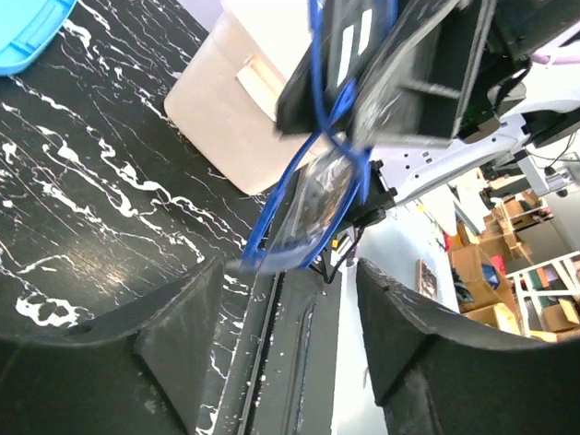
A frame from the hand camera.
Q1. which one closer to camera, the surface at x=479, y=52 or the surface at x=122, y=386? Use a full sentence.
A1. Between the surface at x=122, y=386 and the surface at x=479, y=52, the nearer to the camera turns out to be the surface at x=122, y=386.

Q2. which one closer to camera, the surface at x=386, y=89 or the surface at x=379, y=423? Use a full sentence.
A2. Between the surface at x=379, y=423 and the surface at x=386, y=89, the nearer to the camera turns out to be the surface at x=386, y=89.

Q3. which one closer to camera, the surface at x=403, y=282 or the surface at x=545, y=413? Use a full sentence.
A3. Between the surface at x=545, y=413 and the surface at x=403, y=282, the nearer to the camera turns out to be the surface at x=545, y=413.

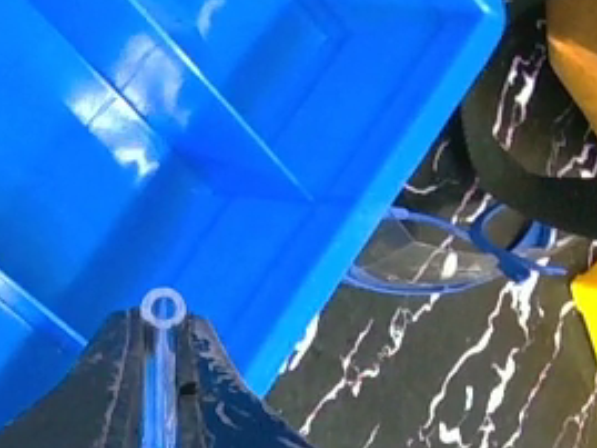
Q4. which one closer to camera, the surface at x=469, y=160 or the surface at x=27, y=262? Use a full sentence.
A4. Between the surface at x=27, y=262 and the surface at x=469, y=160, the nearer to the camera turns out to be the surface at x=27, y=262.

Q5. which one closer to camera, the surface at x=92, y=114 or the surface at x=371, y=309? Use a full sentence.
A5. Between the surface at x=371, y=309 and the surface at x=92, y=114, the nearer to the camera turns out to be the surface at x=92, y=114.

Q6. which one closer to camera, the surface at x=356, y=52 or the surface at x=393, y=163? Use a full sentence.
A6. Between the surface at x=393, y=163 and the surface at x=356, y=52, the nearer to the camera turns out to be the surface at x=393, y=163.

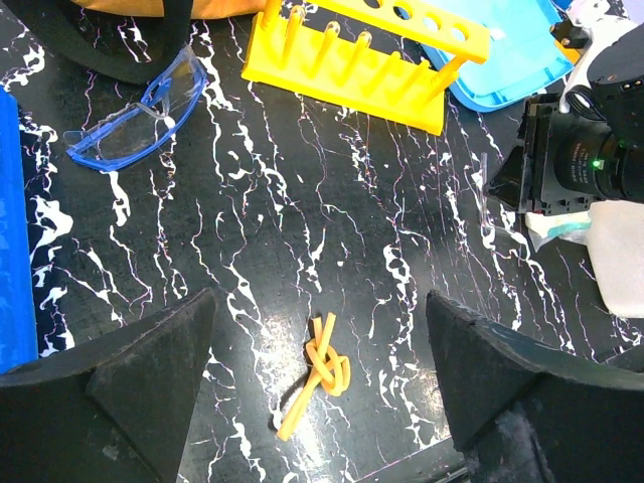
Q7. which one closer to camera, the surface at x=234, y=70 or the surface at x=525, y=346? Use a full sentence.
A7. Between the surface at x=525, y=346 and the surface at x=234, y=70, the nearer to the camera turns out to be the surface at x=525, y=346.

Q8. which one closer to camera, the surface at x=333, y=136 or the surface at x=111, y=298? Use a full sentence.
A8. Between the surface at x=111, y=298 and the surface at x=333, y=136, the nearer to the camera turns out to be the surface at x=111, y=298.

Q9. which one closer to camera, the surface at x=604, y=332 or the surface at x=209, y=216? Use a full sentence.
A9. Between the surface at x=209, y=216 and the surface at x=604, y=332, the nearer to the camera turns out to be the surface at x=209, y=216.

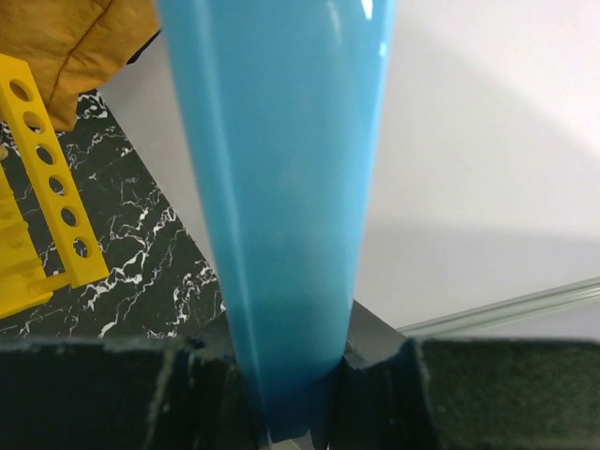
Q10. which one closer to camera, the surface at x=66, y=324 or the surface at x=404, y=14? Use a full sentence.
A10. Between the surface at x=404, y=14 and the surface at x=66, y=324, the nearer to the camera turns out to be the surface at x=66, y=324.

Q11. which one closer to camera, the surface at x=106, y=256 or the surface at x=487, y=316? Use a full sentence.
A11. Between the surface at x=487, y=316 and the surface at x=106, y=256, the nearer to the camera turns out to be the surface at x=106, y=256.

